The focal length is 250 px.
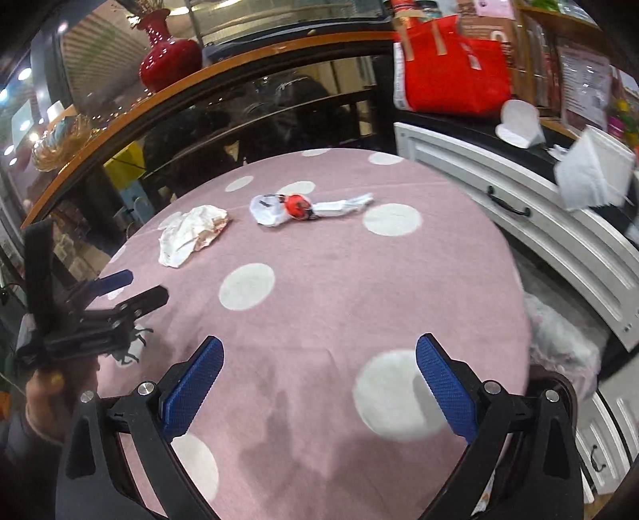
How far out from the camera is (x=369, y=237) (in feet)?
0.885

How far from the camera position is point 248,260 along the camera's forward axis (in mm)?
294

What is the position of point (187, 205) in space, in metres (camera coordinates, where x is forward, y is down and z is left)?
(0.519, -0.153, 0.322)

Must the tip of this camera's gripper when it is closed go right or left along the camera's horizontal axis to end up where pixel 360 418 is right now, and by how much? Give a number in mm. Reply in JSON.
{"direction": "right", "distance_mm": 26}

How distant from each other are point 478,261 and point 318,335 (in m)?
0.169

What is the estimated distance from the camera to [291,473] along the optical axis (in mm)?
122

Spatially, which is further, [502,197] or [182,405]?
[502,197]

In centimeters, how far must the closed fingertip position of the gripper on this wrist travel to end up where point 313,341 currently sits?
7.0

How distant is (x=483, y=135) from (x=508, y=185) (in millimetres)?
112

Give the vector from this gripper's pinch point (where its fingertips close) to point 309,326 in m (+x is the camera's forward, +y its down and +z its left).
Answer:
(0.077, 0.013, 0.010)

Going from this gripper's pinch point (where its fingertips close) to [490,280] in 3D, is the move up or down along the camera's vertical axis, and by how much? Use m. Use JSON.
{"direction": "up", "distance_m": 0.026}

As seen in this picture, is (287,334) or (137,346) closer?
(287,334)

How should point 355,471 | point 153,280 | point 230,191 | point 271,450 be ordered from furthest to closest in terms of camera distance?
1. point 230,191
2. point 153,280
3. point 271,450
4. point 355,471

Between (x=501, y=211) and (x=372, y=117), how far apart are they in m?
1.034

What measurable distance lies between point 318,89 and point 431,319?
160.9 centimetres

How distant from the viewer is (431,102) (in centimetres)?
44.5

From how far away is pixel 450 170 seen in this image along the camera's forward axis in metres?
0.486

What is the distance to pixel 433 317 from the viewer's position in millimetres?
182

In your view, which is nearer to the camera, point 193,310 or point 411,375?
point 411,375

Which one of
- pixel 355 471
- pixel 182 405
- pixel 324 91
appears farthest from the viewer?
pixel 324 91

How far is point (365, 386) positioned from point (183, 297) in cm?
24.5

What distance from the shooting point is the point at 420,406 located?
0.449 feet

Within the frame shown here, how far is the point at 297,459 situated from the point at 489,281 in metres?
0.215

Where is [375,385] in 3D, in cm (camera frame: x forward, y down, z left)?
(15.7, 8.2, -3.9)

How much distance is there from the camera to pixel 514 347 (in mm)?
138

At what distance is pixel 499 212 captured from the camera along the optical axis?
39.8 cm

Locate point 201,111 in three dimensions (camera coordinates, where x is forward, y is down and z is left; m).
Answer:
(0.962, -0.806, 0.615)
